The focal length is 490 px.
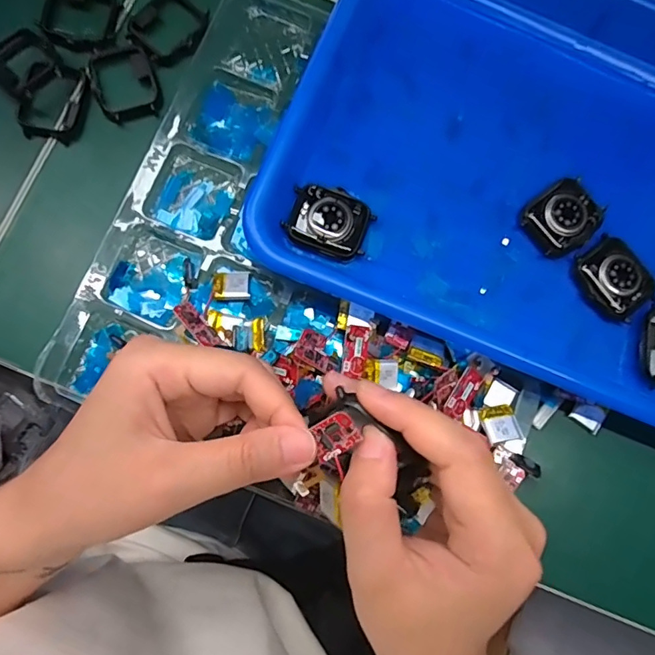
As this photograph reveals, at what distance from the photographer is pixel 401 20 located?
30.4 centimetres

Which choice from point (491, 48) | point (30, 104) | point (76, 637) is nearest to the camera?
point (76, 637)

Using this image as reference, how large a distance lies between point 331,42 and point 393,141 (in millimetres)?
63

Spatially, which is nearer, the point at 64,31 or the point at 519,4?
the point at 64,31

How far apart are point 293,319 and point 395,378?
0.220 feet

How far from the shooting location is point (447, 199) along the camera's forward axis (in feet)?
0.953

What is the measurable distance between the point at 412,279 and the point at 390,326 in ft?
0.096

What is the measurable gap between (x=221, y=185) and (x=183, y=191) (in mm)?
23

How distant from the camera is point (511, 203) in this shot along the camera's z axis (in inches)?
11.62

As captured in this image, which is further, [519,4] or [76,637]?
[519,4]

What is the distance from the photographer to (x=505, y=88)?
1.019 feet

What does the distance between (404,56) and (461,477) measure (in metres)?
0.253

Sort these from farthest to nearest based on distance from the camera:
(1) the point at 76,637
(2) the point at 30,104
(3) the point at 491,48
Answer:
(3) the point at 491,48 > (2) the point at 30,104 > (1) the point at 76,637

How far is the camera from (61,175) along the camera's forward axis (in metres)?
0.289

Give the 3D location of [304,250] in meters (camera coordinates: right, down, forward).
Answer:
(-0.013, -0.042, 0.274)

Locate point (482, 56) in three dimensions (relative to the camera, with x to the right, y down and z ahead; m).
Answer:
(0.097, -0.169, 0.314)

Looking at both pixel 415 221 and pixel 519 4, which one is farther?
pixel 519 4

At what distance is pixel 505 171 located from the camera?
0.299 metres

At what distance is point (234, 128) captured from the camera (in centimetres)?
30.1

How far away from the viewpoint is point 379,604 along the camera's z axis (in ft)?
0.582

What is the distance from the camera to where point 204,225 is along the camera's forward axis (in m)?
0.290

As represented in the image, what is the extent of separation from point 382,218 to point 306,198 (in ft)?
0.147

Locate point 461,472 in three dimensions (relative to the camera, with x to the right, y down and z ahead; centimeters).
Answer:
(4.4, 4.8, 16.3)
